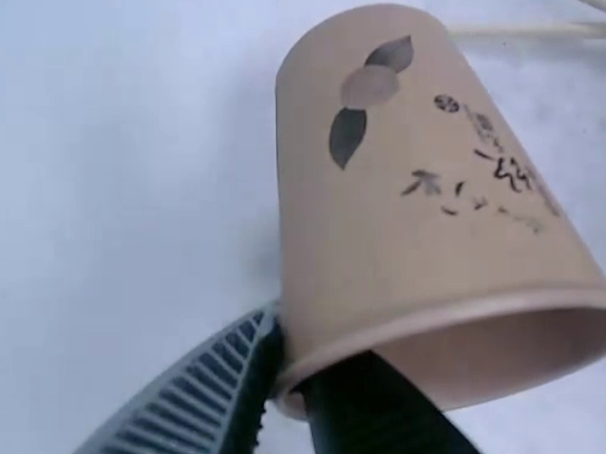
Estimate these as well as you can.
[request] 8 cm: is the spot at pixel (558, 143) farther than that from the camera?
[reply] yes
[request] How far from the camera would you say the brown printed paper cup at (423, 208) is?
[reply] approximately 10.7 cm
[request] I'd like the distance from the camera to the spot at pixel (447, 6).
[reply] approximately 18.3 cm
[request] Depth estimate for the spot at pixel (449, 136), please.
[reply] approximately 11.7 cm
